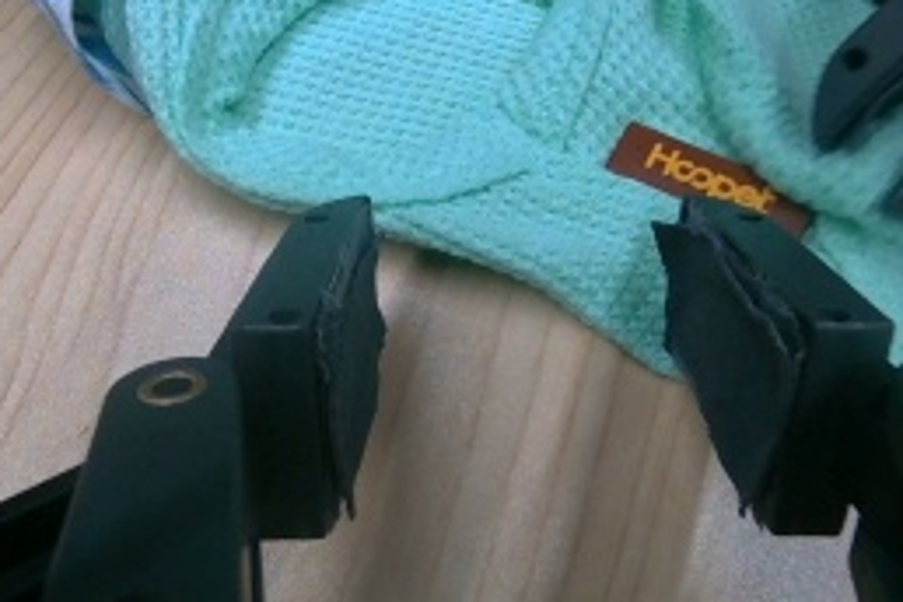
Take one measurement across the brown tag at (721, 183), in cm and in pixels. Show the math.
True size ≈ 2.8 cm
Edge pixels: (618, 144), (810, 218)
Size in pixels = √((810 - 618)² + (218 - 144)²) = 206 px
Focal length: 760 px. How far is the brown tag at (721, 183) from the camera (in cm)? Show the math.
Distance = focal length · true size / size in pixels = 760 · 2.8 / 206 = 10.3 cm
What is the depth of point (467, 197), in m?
0.107
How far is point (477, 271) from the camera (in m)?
0.114
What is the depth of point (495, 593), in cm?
9.4
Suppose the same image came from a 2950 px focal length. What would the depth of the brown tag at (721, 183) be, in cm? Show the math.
Distance = focal length · true size / size in pixels = 2950 · 2.8 / 206 = 40.1 cm
